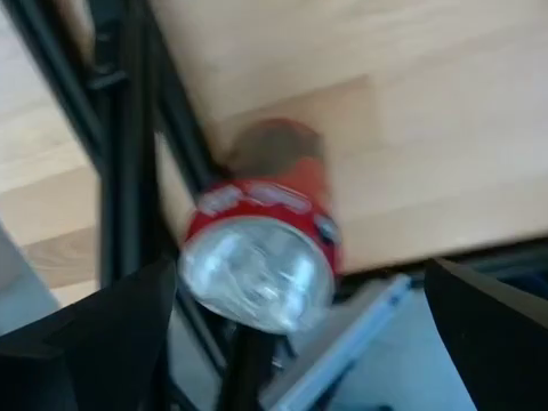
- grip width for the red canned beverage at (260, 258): 0.057 metres
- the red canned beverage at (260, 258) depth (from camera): 0.139 metres
